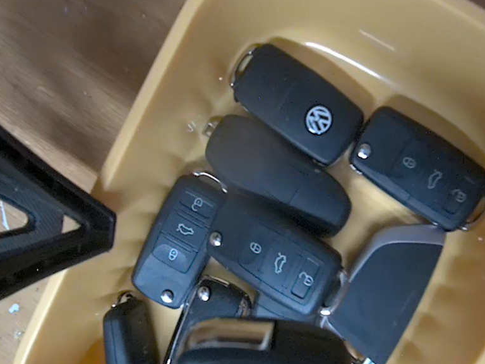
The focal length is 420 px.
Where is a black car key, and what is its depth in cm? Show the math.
Position in the image: (287, 95)
Opposite edges: (240, 61), (350, 142)
Apparent span = sqrt((350 - 240)**2 + (142 - 61)**2) = 137 px
Real span ~ 6.6 cm
Depth = focal length * real span / apparent span = 420 * 6.6 / 137 = 20.2 cm
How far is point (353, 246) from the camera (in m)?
0.22
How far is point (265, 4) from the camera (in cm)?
19.0
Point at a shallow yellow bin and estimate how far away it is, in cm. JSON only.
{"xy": [413, 50], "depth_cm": 19.3}
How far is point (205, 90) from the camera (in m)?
0.20
